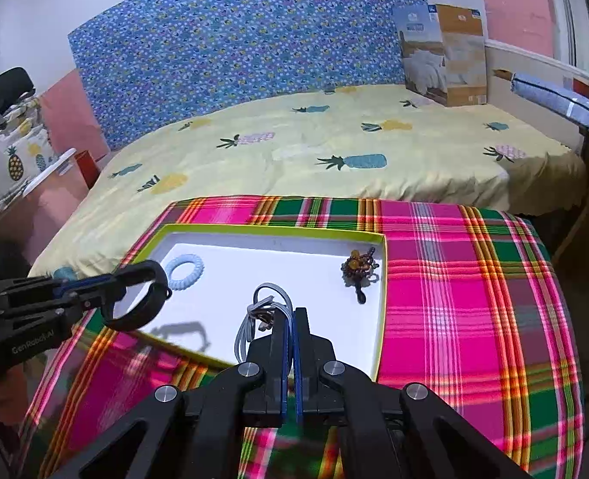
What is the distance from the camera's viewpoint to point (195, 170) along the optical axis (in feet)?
2.379

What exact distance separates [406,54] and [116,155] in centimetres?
160.7

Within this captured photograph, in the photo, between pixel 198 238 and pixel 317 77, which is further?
pixel 317 77

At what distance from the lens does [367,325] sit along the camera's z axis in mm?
215

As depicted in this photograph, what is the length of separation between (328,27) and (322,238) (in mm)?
1313

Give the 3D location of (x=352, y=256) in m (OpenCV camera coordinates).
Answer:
(0.053, 0.015, 0.239)

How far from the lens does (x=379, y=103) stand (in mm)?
1028

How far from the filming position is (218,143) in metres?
0.874

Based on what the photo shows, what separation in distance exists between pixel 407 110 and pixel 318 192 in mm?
740

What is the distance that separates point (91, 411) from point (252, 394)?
0.247 metres

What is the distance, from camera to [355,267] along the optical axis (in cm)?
23.4

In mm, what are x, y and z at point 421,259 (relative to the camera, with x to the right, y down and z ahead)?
(135, 21, 259)

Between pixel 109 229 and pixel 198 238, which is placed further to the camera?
pixel 109 229

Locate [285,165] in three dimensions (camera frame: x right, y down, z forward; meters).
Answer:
(-0.022, -0.183, 0.639)

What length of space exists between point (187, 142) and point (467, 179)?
38.31 inches

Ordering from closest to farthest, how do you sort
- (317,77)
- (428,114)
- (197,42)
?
(428,114) < (197,42) < (317,77)

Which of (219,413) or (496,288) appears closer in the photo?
(219,413)

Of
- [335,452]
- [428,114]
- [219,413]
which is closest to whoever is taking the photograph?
[219,413]

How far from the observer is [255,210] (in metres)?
0.370

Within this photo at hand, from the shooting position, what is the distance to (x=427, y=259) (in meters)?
0.257

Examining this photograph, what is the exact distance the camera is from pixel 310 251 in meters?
0.288

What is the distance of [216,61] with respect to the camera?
1.057 metres

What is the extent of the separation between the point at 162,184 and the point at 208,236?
488 mm
